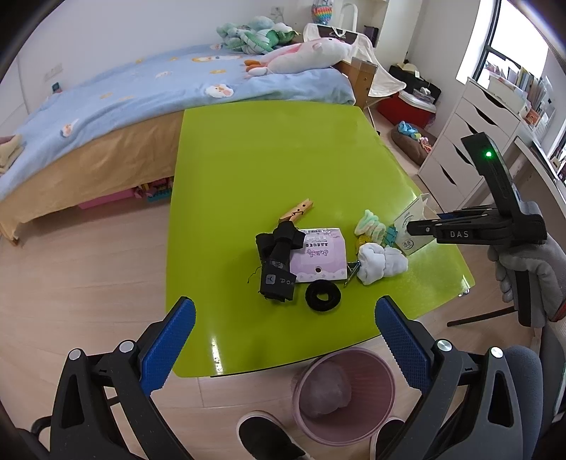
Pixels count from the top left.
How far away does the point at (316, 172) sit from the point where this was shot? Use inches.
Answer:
~13.9 inches
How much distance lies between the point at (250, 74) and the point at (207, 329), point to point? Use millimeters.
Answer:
~677 millimeters
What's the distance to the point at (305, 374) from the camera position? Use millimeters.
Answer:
~330 millimeters
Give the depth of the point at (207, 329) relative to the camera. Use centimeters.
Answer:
~20.4 centimeters
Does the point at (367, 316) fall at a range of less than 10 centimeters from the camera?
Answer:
no
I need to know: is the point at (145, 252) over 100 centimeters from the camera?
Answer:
no
